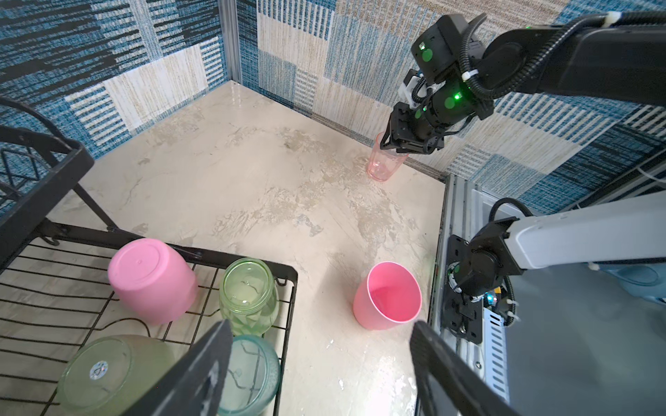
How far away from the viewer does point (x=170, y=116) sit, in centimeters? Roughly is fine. 59 cm.
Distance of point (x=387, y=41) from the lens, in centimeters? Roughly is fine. 53 cm.
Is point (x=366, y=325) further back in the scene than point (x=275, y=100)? No.
